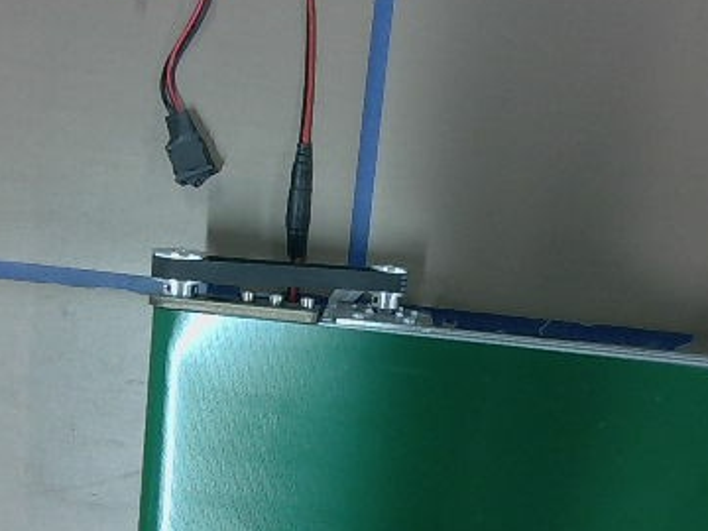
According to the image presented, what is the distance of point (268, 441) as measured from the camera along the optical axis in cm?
43.8

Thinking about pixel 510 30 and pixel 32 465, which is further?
pixel 32 465

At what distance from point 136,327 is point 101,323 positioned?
20 millimetres

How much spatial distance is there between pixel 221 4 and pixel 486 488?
0.931ft

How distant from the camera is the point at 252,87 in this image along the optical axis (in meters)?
0.492

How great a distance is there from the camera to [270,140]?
0.494 m

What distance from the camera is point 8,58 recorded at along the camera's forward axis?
49.6cm

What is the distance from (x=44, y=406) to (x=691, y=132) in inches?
15.15

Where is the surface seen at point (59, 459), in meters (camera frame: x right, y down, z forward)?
(-0.168, 0.111, 0.516)

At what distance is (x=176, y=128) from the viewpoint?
1.595 ft

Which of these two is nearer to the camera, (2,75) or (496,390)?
(496,390)

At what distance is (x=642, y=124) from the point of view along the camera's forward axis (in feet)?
1.598

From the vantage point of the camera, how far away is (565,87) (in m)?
0.487

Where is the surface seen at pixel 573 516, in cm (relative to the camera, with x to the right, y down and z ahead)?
(10.7, 12.2, 43.6)

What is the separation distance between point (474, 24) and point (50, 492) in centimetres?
35.1

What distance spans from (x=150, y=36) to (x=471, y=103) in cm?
17.3

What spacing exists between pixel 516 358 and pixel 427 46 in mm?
173

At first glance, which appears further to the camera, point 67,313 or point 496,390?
point 67,313

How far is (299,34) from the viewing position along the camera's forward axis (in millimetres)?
489

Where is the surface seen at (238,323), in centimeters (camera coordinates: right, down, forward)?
(-5.5, 2.8, 43.3)

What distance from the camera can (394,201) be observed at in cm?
49.5

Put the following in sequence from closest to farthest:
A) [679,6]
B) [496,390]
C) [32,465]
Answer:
[496,390] → [679,6] → [32,465]

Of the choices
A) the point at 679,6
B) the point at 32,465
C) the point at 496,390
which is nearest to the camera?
the point at 496,390
